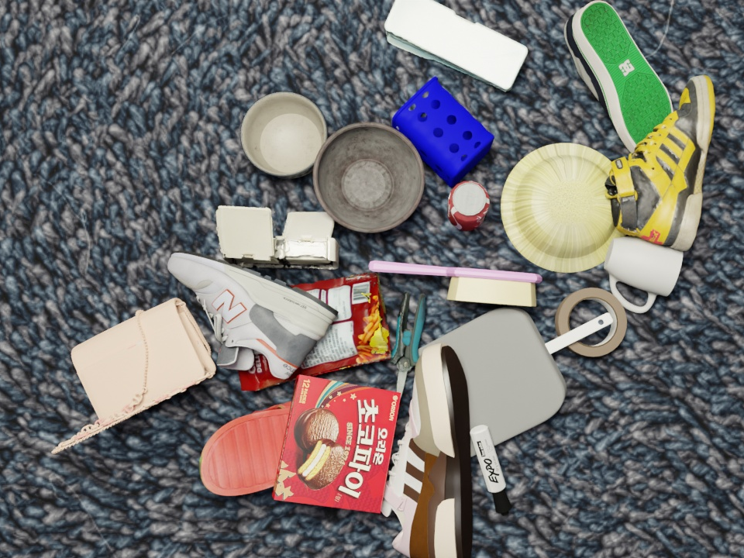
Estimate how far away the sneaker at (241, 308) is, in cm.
90.7
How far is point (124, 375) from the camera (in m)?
0.819
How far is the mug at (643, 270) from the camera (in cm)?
97.1
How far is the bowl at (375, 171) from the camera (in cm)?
96.0
